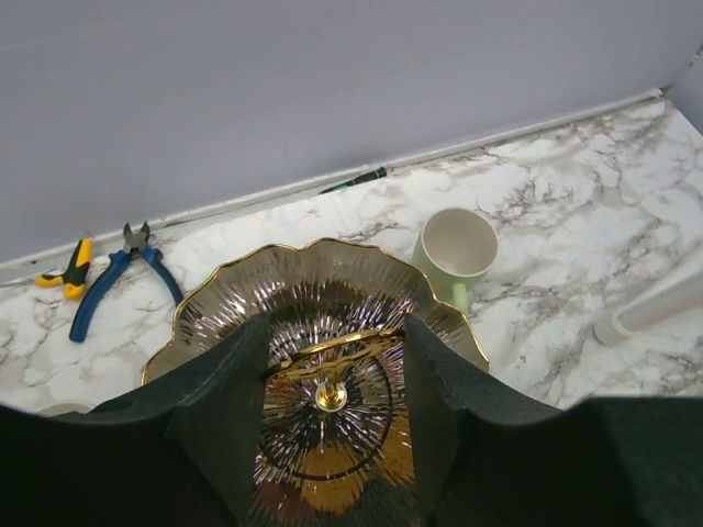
From the lens, point [236, 482] is about 100 mm away.
Taking depth into account, point [580, 163] and point [528, 355] are 316 mm apart.
For point [470, 158] versus point [528, 355], closer to the camera is point [528, 355].
The camera sees point [143, 238] at a depth of 505 mm.
In camera coordinates, point [580, 163] has a depth of 626 mm.
As far as I can tell, point [532, 368] is 486 mm from the camera.
Relative to the camera, point [479, 198] sits at a depth of 585 mm.
